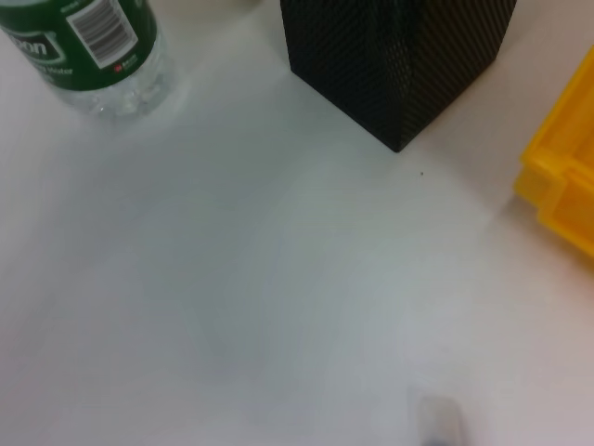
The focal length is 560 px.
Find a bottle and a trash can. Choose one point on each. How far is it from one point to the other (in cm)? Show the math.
Bottle: pixel (97, 50), depth ≈ 23.2 cm
Trash can: pixel (391, 60), depth ≈ 20.4 cm
Gap across the image ≈ 11.6 cm
Depth gap = 23.2 - 20.4 = 2.8 cm
Distance = √(gap across the image² + depth gap²) = √(11.6² + 2.8²) = 11.9 cm
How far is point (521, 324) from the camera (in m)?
0.225
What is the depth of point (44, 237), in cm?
25.7
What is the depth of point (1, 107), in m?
0.286
